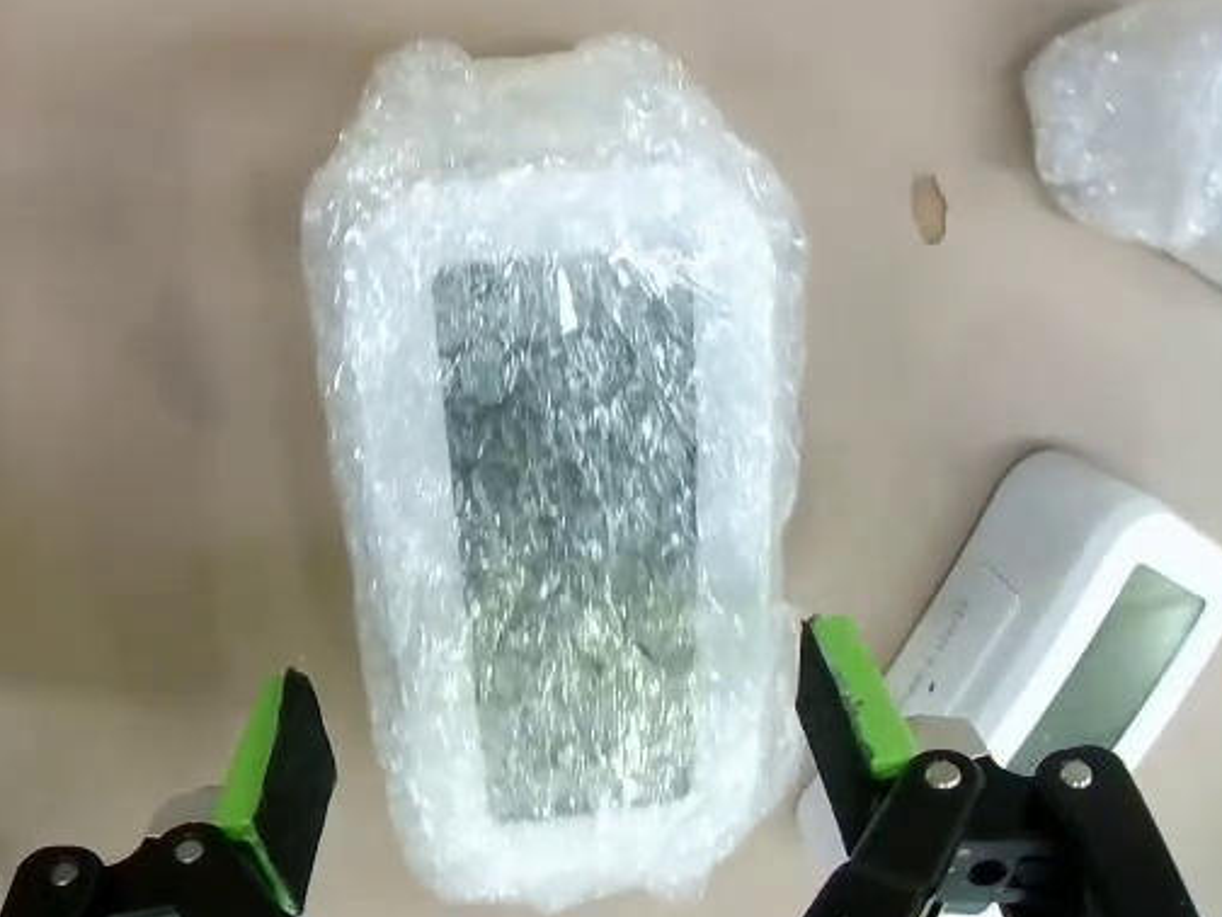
How wide is the wrapped clock at (x=551, y=476), so I know how far to open the claw, in centimetres?

8

Which is nearer to us in this shot, the wrapped clock at (x=551, y=476) or the bare clock at (x=1072, y=646)?

wrapped clock

